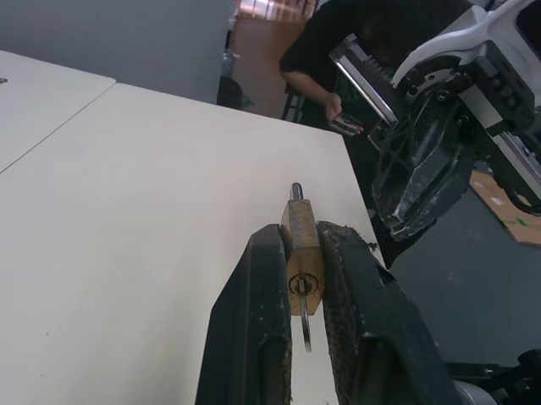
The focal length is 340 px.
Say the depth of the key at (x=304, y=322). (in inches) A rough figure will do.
about 3 in

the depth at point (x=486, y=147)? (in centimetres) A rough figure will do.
about 14 cm

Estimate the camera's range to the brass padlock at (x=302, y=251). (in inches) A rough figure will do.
about 3 in

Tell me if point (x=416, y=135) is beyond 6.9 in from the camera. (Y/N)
N

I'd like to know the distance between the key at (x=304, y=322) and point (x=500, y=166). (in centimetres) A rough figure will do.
about 12 cm

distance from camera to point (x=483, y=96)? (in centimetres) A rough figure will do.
about 13 cm

